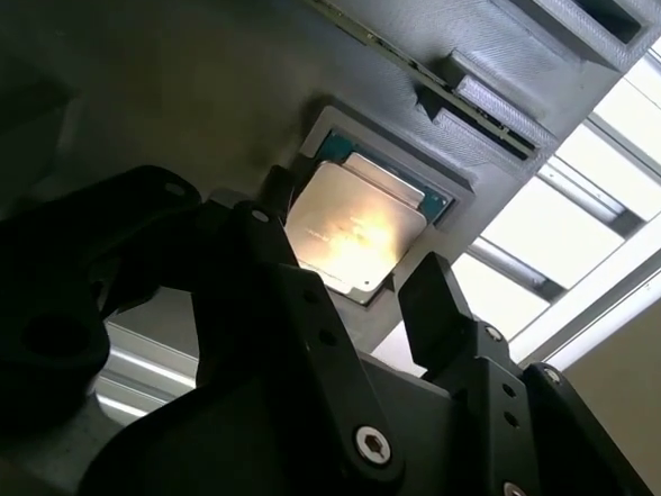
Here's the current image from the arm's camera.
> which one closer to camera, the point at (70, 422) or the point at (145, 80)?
point at (70, 422)
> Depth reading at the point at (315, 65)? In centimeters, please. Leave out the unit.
13.5
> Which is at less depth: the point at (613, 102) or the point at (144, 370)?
point at (613, 102)
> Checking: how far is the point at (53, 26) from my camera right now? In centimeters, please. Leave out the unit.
13.2
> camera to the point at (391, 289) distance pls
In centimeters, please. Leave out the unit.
16.7
